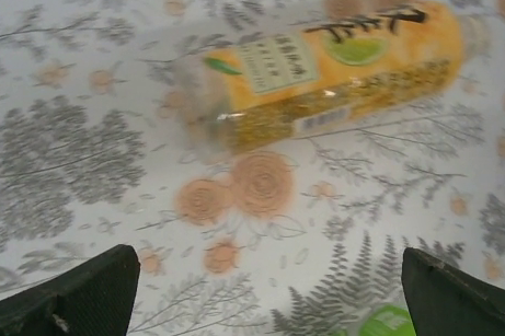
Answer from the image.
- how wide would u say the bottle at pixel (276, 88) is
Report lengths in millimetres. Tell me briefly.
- Probably around 57 millimetres.
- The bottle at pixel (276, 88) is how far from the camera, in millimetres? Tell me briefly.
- Around 230 millimetres.
